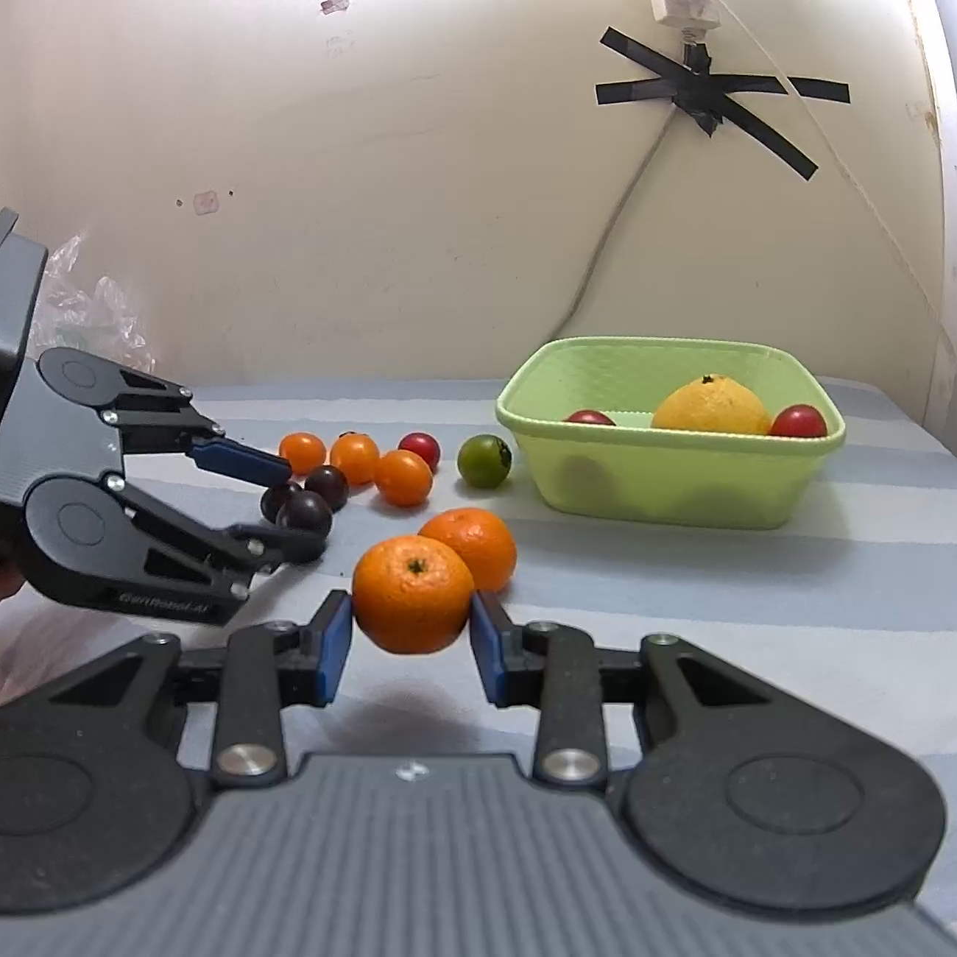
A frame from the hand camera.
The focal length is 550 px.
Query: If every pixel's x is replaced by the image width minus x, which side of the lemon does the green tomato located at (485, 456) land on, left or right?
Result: Right.
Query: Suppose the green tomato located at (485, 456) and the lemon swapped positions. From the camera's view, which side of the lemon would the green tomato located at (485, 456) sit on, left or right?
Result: Right.
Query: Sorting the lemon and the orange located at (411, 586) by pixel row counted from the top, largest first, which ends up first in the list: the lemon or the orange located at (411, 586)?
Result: The orange.
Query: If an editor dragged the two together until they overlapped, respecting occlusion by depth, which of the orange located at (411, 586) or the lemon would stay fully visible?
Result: The orange.
